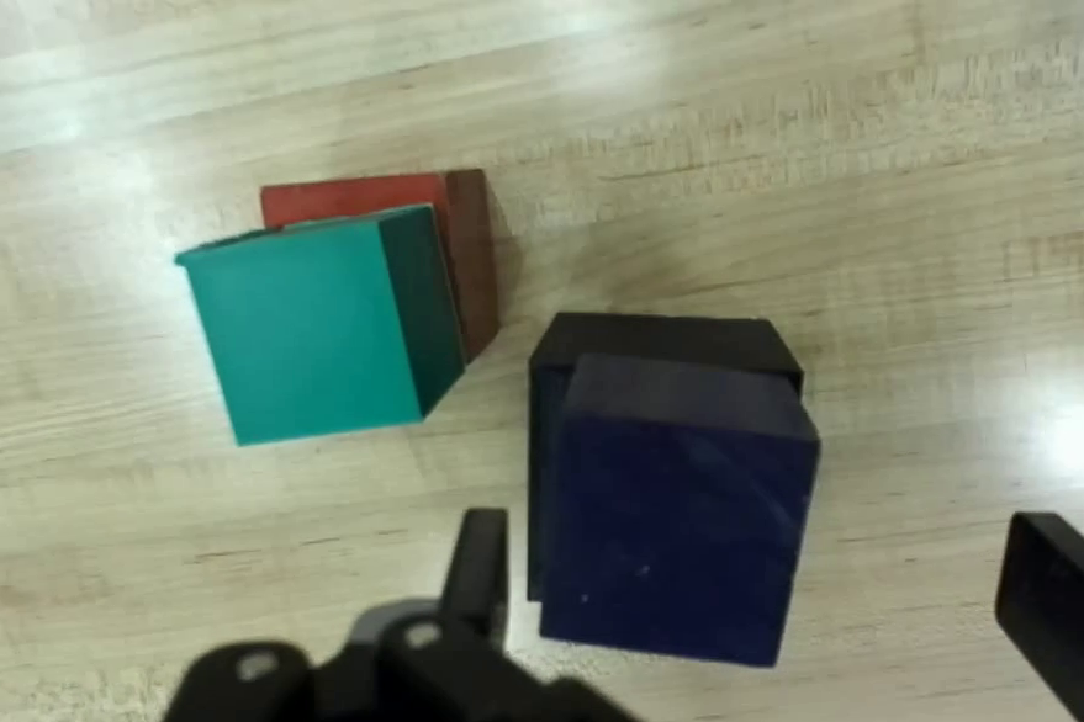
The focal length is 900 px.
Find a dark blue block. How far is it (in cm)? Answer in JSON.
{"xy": [678, 543], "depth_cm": 17.3}
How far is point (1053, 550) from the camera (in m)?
0.143
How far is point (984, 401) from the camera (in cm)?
28.1
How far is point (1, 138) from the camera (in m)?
0.281
